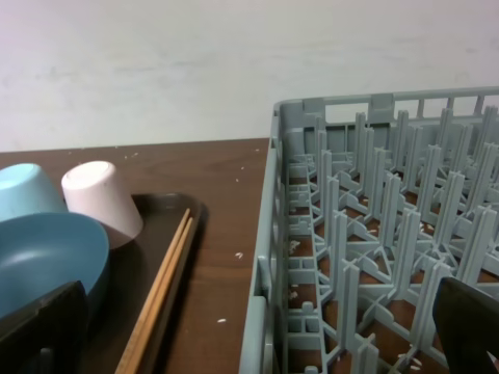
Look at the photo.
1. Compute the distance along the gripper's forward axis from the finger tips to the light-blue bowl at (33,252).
0.223 m.
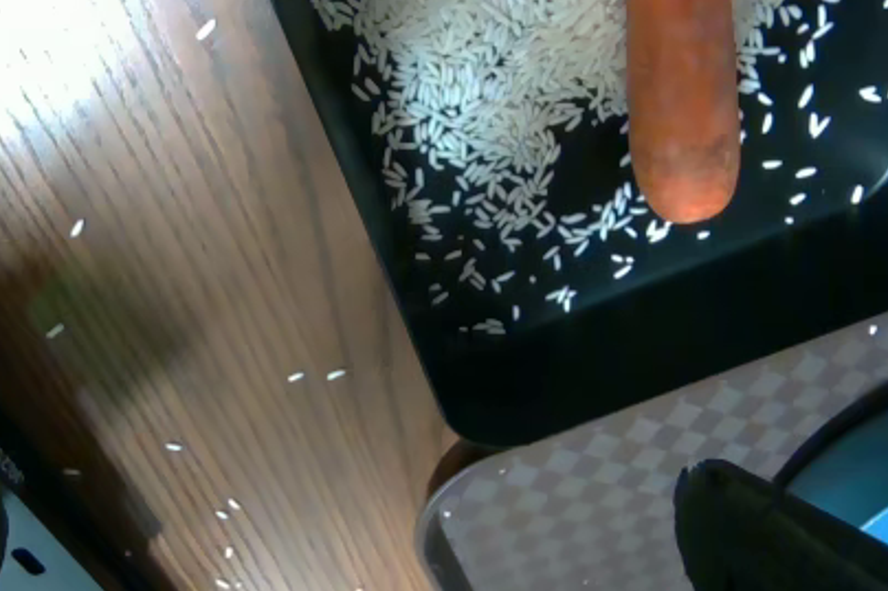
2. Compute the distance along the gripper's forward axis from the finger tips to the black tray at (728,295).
0.141 m.
